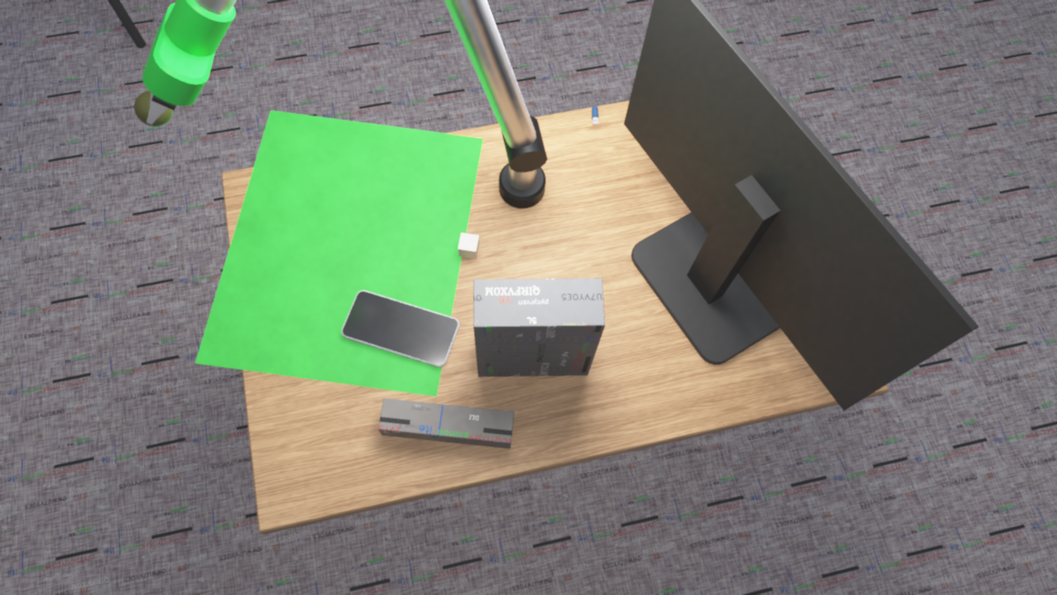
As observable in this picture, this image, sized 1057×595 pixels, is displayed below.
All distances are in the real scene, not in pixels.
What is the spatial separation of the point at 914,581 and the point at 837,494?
0.25 meters

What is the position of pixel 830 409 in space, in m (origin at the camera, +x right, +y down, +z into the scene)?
(0.770, 0.285, 2.085)

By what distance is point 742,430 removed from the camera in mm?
2058

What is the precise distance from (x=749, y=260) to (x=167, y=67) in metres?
0.73

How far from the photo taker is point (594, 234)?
1.25m

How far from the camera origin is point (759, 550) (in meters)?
1.95

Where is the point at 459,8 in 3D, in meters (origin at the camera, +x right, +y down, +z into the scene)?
(-0.071, -0.298, 0.846)

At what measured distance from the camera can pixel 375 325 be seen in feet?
3.84

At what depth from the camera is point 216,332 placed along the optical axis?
1169 millimetres

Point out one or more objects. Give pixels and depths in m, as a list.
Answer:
- monitor [771,222]: 0.980 m
- box [537,326]: 0.966 m

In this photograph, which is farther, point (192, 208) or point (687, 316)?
point (192, 208)

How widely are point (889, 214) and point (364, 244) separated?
65.45 inches

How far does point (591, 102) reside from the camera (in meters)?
2.41

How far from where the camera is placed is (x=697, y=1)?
903 millimetres

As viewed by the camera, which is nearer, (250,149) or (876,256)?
(876,256)

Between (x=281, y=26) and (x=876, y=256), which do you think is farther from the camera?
(x=281, y=26)

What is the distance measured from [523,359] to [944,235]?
1.69m

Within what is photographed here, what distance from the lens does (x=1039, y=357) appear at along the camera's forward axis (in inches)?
84.85
